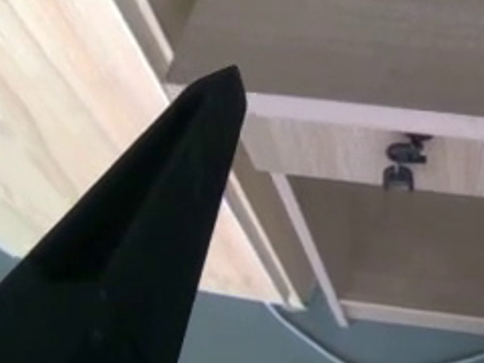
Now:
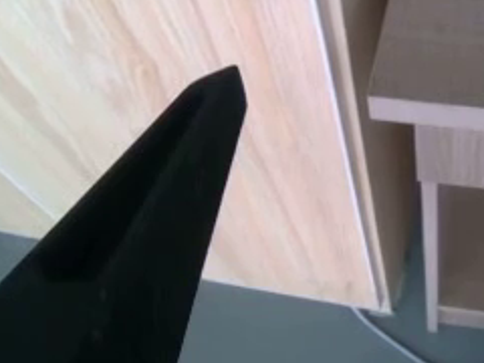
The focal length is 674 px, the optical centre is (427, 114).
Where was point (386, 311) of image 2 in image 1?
[296, 306]
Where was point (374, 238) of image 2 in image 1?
[254, 231]
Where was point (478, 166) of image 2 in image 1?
[303, 154]
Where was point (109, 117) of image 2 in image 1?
out of view
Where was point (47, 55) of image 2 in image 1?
out of view
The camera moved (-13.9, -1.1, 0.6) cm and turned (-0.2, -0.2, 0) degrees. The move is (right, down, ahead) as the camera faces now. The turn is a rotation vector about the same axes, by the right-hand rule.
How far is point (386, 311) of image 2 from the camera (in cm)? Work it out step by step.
Same point in image 1: (296, 306)
Lens distortion: small
With the camera's turn undone = (296, 306) rotated by (0.2, 0.2, 0) degrees = (299, 303)
Disparity in x = 299 - 386 = -87 px
Pixels from centre = 299 - 427 = -128 px
Depth = (focal length * move right - pixels from centre * move ahead) / disparity = (674 * (-13.9) - (-128) * 0.6) / (-87) = (-9368.6 - (-76.8)) / (-87) = -9291.8 / (-87) = 106.8 cm
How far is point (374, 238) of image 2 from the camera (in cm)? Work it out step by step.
Same point in image 1: (254, 231)
Lens distortion: small
With the camera's turn undone = (254, 231) rotated by (0.2, 0.2, 0) degrees = (257, 228)
Disparity in x = 257 - 374 = -117 px
Pixels from centre = 257 - 427 = -170 px
Depth = (focal length * move right - pixels from centre * move ahead) / disparity = (674 * (-13.9) - (-170) * 0.6) / (-117) = (-9368.6 - (-102)) / (-117) = -9266.6 / (-117) = 79.2 cm
